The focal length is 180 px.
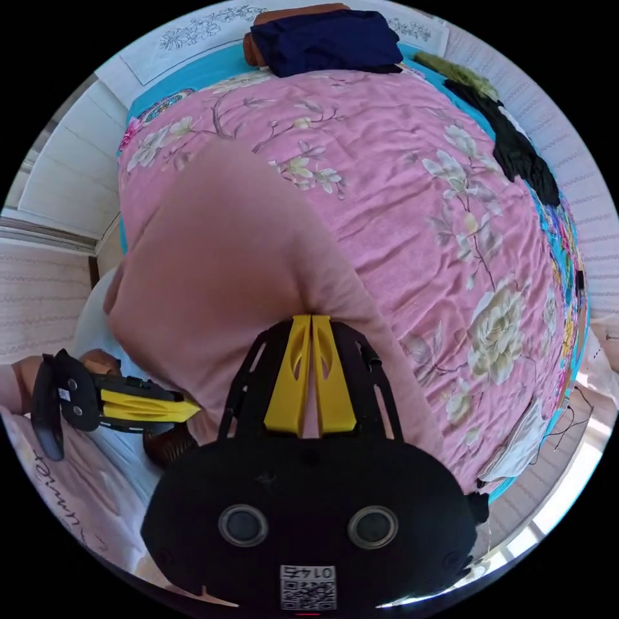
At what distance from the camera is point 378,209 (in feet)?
0.550

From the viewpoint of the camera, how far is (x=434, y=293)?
0.581 ft

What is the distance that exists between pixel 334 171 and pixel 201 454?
0.242m

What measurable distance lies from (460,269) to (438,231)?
5.4cm

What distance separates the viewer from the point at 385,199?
16.7 centimetres

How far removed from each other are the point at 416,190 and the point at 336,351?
220mm

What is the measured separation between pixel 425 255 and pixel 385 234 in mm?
54

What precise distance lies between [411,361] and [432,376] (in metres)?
0.039

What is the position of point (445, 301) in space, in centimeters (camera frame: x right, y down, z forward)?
(16.0, -1.8, 17.8)

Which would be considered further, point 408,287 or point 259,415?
point 408,287

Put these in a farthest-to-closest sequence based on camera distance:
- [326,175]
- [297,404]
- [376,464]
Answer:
[326,175] → [297,404] → [376,464]

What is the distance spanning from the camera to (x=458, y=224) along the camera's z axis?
168 millimetres

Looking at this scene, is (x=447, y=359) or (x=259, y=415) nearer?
(x=259, y=415)

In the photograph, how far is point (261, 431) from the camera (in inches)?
2.21

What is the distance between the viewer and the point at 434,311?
17.7cm

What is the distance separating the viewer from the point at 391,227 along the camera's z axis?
169mm

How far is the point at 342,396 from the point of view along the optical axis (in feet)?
0.222

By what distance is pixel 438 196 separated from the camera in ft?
0.543

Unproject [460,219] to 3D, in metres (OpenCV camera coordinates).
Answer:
(0.196, -0.127, 0.167)

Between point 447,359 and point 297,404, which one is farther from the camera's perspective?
point 447,359

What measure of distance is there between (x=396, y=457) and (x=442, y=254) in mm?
219

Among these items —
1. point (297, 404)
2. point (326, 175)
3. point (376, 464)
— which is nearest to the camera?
point (376, 464)

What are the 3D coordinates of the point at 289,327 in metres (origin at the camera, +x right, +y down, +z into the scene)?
(-0.012, 0.007, 0.104)
